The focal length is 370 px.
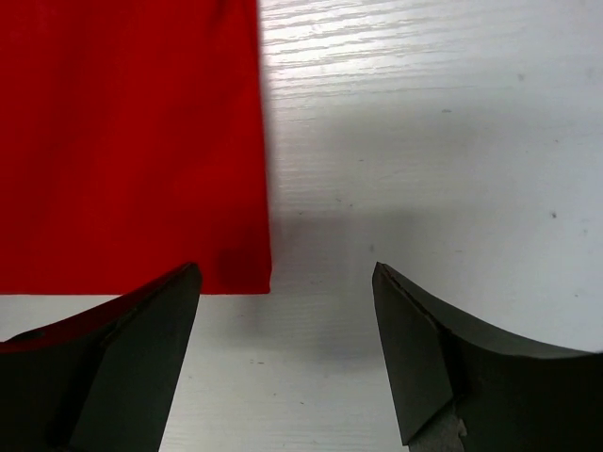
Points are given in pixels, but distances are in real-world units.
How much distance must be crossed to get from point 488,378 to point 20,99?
20.1 centimetres

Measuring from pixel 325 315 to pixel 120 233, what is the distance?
0.11m

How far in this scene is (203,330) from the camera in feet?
0.66

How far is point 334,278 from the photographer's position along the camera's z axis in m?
0.18

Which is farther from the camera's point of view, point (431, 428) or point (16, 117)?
point (16, 117)

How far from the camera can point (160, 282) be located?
0.12 metres

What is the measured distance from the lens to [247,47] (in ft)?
0.49

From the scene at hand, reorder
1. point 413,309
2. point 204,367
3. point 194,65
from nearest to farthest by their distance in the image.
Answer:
point 413,309 < point 194,65 < point 204,367

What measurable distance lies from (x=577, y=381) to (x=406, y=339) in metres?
0.06

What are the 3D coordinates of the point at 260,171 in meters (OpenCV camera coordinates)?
(-0.018, -0.027, 0.166)

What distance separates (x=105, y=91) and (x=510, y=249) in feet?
0.64

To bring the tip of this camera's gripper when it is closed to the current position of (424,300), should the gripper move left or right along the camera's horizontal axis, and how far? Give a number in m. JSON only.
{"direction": "right", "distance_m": 0.040}

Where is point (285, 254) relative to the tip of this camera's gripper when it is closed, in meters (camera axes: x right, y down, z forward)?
(-0.001, -0.005, 0.032)

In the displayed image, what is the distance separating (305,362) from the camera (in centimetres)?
20.2

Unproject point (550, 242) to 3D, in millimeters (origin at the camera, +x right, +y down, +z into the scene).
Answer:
(115, 5, 168)

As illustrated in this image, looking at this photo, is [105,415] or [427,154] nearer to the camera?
[105,415]

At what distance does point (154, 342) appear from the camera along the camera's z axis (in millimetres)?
104

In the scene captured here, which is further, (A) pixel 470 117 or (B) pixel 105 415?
(A) pixel 470 117

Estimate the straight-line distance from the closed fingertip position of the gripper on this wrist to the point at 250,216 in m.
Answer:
0.04

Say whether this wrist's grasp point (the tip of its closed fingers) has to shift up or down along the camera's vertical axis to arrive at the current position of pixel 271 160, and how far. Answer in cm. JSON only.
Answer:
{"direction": "up", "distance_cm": 4.9}

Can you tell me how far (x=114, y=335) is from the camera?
81 mm

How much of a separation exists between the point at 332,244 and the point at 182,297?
0.252ft

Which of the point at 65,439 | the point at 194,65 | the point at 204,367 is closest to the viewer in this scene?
the point at 65,439

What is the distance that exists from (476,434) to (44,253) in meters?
0.20

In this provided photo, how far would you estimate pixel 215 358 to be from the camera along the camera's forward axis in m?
0.21

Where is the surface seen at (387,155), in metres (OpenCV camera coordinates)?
(0.038, -0.033, 0.162)

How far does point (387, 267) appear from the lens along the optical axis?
137 mm
